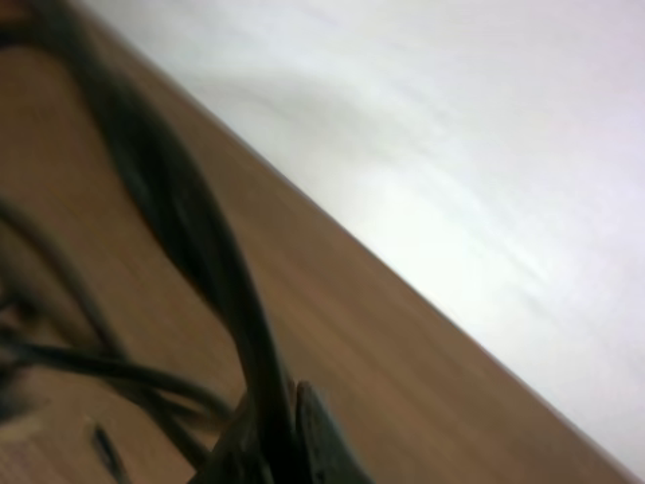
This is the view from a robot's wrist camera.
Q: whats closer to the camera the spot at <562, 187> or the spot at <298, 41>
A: The spot at <562, 187>
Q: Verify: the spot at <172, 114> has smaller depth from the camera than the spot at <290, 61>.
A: No
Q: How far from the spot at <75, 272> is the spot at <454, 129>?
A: 38.3 centimeters
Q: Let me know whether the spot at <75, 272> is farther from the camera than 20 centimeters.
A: Yes
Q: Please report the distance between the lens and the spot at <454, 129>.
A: 39.2 centimeters
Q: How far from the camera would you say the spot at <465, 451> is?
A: 43.9 centimeters
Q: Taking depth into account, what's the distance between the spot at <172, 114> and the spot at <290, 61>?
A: 20.2 centimeters
